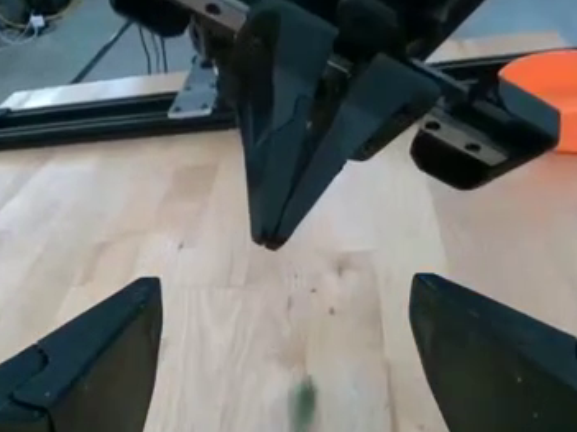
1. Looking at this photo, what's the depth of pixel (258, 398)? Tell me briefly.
Roughly 31.6 centimetres.
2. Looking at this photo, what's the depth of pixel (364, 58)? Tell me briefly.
Roughly 19.3 centimetres.
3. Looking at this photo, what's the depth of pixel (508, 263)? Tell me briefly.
Roughly 38.0 centimetres.
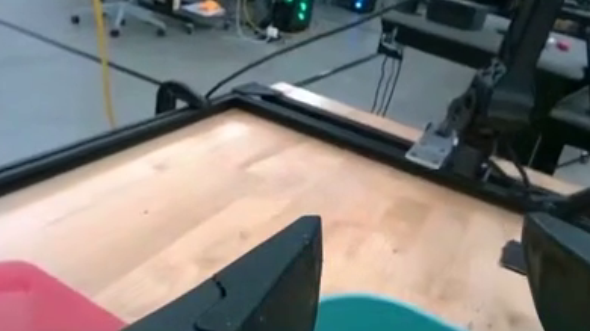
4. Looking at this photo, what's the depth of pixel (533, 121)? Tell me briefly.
Roughly 89.5 centimetres.
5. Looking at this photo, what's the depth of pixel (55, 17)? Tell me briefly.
Roughly 418.0 centimetres.
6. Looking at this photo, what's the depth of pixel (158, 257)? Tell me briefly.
Roughly 45.1 centimetres.
